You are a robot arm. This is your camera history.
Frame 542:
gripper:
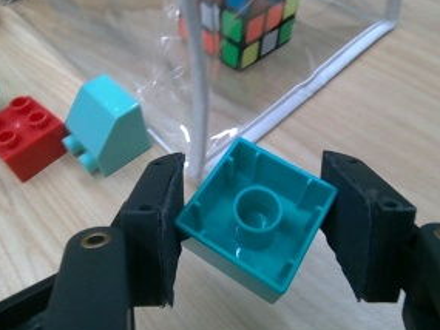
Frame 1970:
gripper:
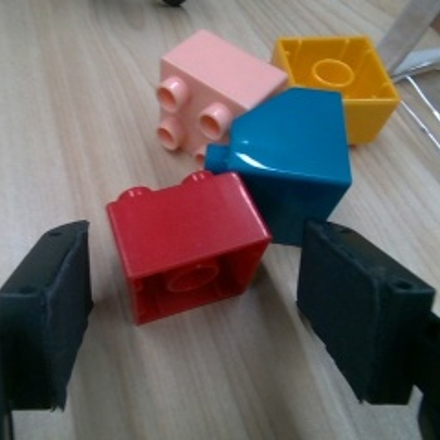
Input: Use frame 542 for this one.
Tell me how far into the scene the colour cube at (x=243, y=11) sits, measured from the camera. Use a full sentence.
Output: Seen from the camera, the colour cube at (x=243, y=11) lies at a depth of 18.6 centimetres.
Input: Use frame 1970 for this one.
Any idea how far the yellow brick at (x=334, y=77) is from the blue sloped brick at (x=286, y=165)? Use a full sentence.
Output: Taking depth into account, the yellow brick at (x=334, y=77) and the blue sloped brick at (x=286, y=165) are 5.6 centimetres apart.
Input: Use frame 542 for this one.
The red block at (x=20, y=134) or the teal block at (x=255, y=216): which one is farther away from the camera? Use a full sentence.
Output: Between the red block at (x=20, y=134) and the teal block at (x=255, y=216), the one lying at greater depth is the red block.
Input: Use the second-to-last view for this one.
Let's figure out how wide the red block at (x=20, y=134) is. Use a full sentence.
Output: From the image, the width of the red block at (x=20, y=134) is estimated at 3.5 centimetres.
